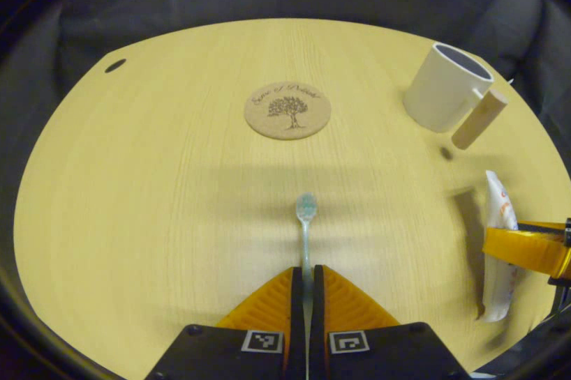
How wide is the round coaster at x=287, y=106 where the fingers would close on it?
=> 0.094 m.
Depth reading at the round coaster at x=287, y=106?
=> 0.231 m.
